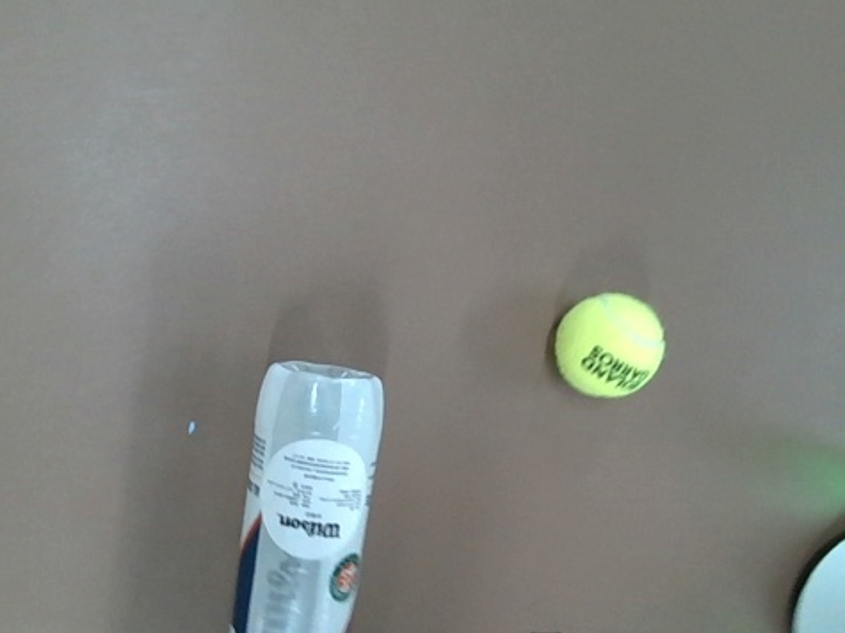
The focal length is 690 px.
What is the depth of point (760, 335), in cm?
52.7
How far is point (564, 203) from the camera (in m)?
0.47
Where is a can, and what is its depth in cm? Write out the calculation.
Pixel: (306, 543)
Edges: (240, 540), (362, 557)
Apparent span = sqrt((362 - 240)^2 + (557 - 540)^2) = 123 px
True span: about 7.2 cm
Distance = focal length * true span / apparent span = 690 * 7.2 / 123 = 40.4 cm
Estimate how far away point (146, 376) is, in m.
0.42
